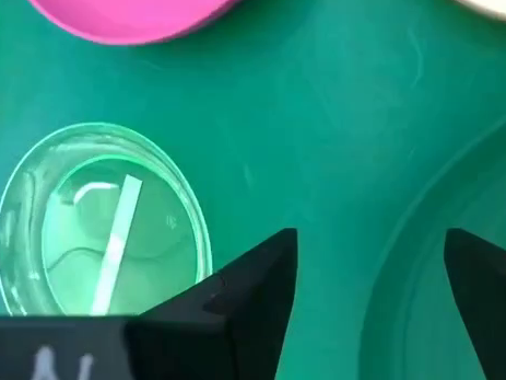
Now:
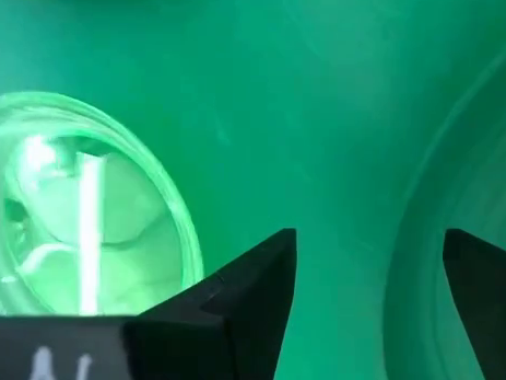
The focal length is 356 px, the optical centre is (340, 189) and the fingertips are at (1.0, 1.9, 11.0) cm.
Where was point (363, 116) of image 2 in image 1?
[366, 177]
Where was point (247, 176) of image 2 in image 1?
[264, 213]
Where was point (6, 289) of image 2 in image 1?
[30, 287]
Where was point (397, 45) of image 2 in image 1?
[397, 127]
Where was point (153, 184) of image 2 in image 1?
[184, 209]
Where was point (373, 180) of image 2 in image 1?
[368, 229]
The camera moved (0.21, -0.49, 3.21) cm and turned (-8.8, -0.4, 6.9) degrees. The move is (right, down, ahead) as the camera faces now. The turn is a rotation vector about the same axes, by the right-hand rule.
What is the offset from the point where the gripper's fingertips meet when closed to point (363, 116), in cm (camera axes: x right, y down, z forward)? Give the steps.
In image 1: (366, 177)
Lens distortion: small
Corrected for the turn = (366, 177) rotated by (8.8, 0.4, -6.9) degrees = (364, 118)
Parallax in y = 118 − 116 = 2 px, too small to triangulate
Depth by eye ≈ 14.0 cm
Right of the camera = (x − centre x) × depth ÷ focal length = (363 − 340) × 14.0 ÷ 356 = 0.9 cm
Down from the camera = (y − centre y) × depth ÷ focal length = (116 − 189) × 14.0 ÷ 356 = -2.9 cm
From the fingertips = (right, down, depth) − fingertips = (0.9, -2.9, 14.0) − (1.0, 1.9, 11.0) = (-0.1, -4.8, 3.0) cm
Between the fingers? no
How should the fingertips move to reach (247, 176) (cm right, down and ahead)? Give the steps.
In image 1: (264, 213)
Lens distortion: small
Corrected for the turn = (264, 213) rotated by (8.8, 0.4, -6.9) degrees = (267, 167)
Parallax in x = 267 − 247 = 20 px
Pixels from centre = 267 − 340 = -73 px
Depth = (focal length × move right − pixels from centre × move ahead) ÷ parallax = (356 × 0.21 − (-73) × 3.21) ÷ 20 = (74.76 − (-234.33)) ÷ 20 = 309.09 ÷ 20 = 15.5 cm
Right of the camera = (x − centre x) × depth ÷ focal length = (247 − 340) × 15.5 ÷ 356 = -4.0 cm
Down from the camera = (y − centre y) × depth ÷ focal length = (176 − 189) × 15.5 ÷ 356 = -0.6 cm
From the fingertips = (right, down, depth) − fingertips = (-4.0, -0.6, 15.5) − (1.0, 1.9, 11.0) = (-5.0, -2.5, 4.5) cm
Between the fingers? no
